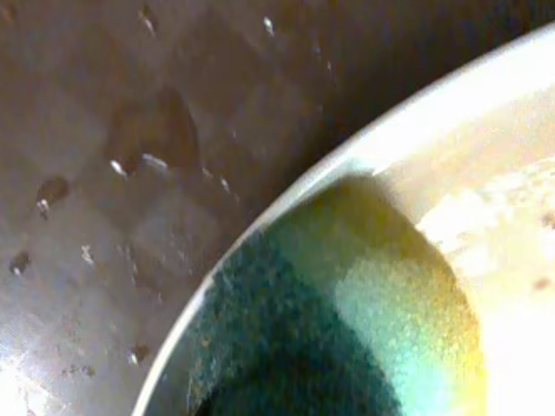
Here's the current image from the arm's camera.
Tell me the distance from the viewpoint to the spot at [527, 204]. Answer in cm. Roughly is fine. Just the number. 9
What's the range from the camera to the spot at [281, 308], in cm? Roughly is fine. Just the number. 8
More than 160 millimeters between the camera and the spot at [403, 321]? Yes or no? no
